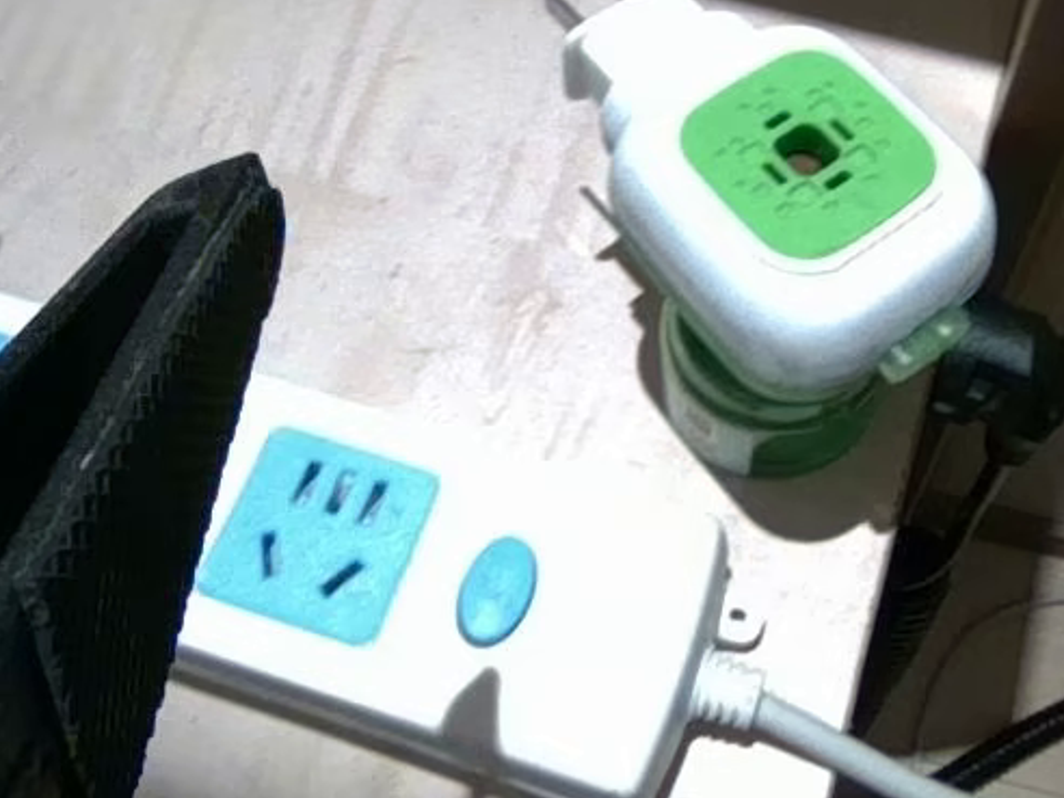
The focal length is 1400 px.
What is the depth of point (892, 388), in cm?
30.9
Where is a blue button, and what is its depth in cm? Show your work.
Position in the image: (504, 569)
Edges: (471, 641), (522, 541)
Apparent size = √((522 − 471)² + (641 − 541)²) = 112 px
True size ≈ 2.0 cm
Distance = focal length × true size ÷ apparent size = 1400 × 2.0 ÷ 112 = 25.0 cm
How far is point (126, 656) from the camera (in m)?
0.09
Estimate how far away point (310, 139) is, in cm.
34.3
